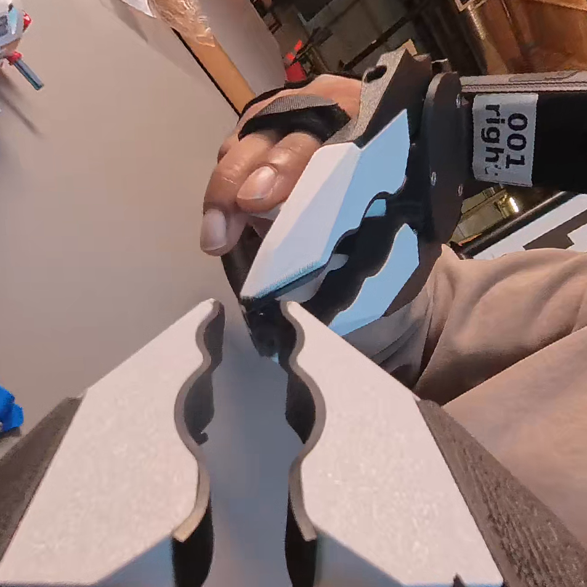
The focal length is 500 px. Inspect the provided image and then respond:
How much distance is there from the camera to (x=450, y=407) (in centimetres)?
36.8

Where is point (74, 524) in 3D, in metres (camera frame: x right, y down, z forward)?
(-0.032, 0.033, 0.065)

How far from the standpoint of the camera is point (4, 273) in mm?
176

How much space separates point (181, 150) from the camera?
0.42 meters

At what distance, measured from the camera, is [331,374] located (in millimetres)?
102

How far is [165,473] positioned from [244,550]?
0.15 meters

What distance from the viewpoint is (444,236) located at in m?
0.24

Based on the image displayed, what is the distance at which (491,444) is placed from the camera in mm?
329

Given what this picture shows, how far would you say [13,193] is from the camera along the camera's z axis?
8.12 inches

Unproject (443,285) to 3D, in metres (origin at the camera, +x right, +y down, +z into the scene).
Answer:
(0.133, -0.003, 0.468)

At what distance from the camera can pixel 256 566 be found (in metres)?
0.20

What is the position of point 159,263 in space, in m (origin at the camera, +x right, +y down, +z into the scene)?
(-0.078, -0.015, 0.279)

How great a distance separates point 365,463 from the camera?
8.0 cm
